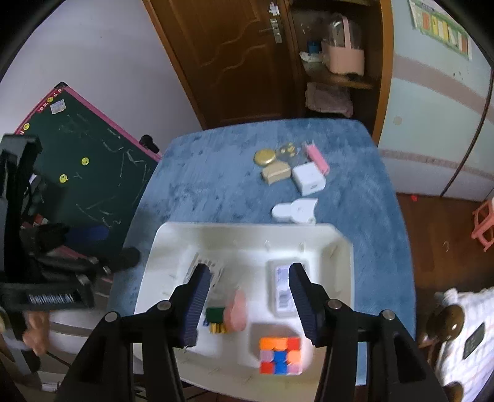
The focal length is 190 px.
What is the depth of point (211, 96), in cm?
129.2
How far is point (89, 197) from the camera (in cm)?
46.8
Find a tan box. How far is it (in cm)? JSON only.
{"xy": [276, 173], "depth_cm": 39.8}
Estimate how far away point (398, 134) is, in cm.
66.0
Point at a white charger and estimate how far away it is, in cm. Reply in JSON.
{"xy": [309, 178], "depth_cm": 36.5}
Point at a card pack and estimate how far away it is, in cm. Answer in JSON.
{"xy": [282, 289], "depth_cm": 26.8}
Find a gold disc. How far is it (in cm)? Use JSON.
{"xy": [265, 157], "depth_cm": 44.4}
